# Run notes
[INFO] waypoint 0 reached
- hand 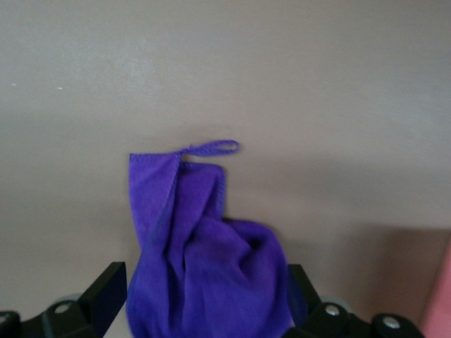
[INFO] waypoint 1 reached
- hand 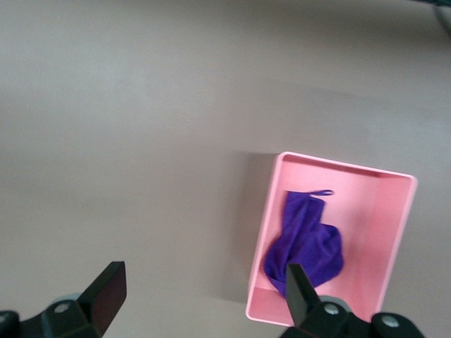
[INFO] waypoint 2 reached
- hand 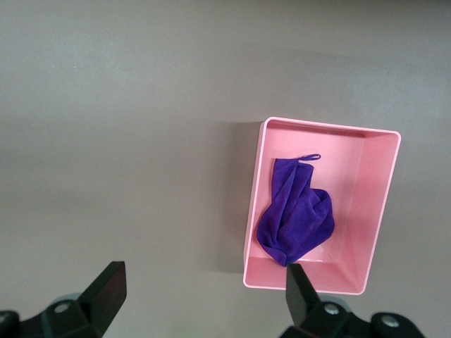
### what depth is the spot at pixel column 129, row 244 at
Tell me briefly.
I'd estimate 59.2 centimetres.

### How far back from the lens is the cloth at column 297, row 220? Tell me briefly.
I'd estimate 57.3 centimetres.

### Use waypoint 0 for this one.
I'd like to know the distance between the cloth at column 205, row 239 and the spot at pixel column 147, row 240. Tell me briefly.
Just about 4.9 centimetres.

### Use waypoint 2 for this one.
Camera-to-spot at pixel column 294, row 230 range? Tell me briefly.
The depth is 57.6 centimetres.

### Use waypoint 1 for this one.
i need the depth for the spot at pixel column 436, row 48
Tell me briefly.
52.6 centimetres, roughly.

